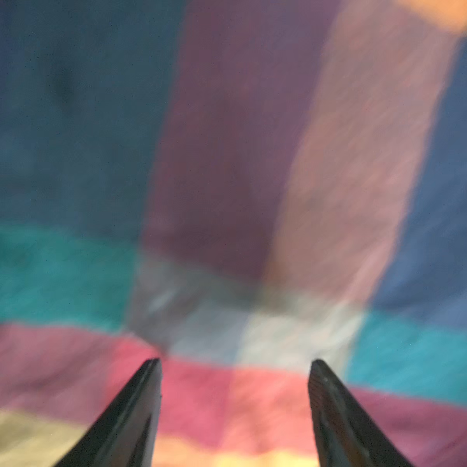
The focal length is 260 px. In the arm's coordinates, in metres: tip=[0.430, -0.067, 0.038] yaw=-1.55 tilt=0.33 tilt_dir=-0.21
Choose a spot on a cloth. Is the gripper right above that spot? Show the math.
Cloth: pixel (244, 188)
Where the gripper would land: (227, 338)
Error right in the picture ≈ 0.007 m
Error up in the picture ≈ 0.063 m
Picture right, in the arm's axes = (cos(yaw), sin(yaw)) = (cos(-1.55), sin(-1.55)) = (0.021, -1.000)
Picture up, in the arm's axes = (-sin(yaw), cos(yaw)) = (1.000, 0.021)
Move = error right × picture right + error up × picture up = 0.007 × (0.021, -1.000) + 0.063 × (1.000, 0.021) = (0.063, -0.006) m
New position = tip + move = (0.430, -0.067) + (0.063, -0.006) = (0.493, -0.073) m
Length of the move = √(0.063² + (-0.006)²) = 0.063 m
Lined up (within 0.02 m)? 0.063 ≥ 0.02, so no
